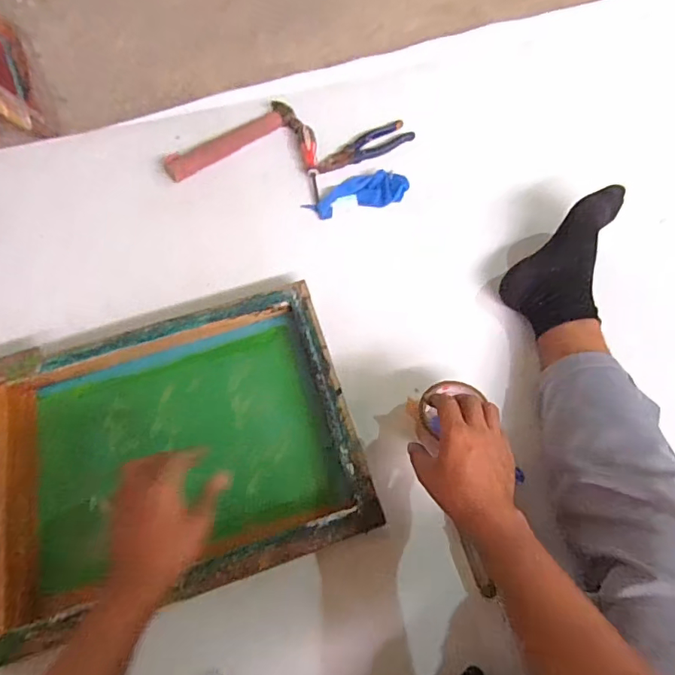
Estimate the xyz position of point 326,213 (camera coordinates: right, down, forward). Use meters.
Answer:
(-0.017, -0.211, 0.806)

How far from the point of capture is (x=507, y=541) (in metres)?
0.425

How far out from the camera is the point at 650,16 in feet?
3.541

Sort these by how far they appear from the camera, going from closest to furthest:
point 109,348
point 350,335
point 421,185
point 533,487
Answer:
point 533,487 → point 109,348 → point 350,335 → point 421,185

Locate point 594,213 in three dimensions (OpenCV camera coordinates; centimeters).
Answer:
(36.7, -17.8, 67.7)

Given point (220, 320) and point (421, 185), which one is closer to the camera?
point (220, 320)

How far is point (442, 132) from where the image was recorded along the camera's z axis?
881mm

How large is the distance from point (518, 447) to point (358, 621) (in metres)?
0.291

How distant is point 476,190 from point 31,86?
0.874 m

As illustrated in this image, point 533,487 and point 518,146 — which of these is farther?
point 518,146

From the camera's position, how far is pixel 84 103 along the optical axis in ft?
3.131

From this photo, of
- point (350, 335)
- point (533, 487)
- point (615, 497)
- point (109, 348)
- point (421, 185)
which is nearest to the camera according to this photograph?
point (615, 497)

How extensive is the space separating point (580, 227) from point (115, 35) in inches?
41.65

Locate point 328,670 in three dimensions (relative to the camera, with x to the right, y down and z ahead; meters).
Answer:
(-0.010, 0.361, 0.523)

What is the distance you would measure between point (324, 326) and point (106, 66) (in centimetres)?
78.0

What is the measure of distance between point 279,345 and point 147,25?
2.984ft

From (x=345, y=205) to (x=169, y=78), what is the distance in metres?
0.555

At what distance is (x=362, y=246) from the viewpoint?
0.799 metres

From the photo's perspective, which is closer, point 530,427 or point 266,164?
point 530,427

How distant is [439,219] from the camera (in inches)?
31.41

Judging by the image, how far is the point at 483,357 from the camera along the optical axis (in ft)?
2.258

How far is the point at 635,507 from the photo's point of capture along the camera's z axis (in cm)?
50.0

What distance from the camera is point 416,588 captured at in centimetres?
55.7
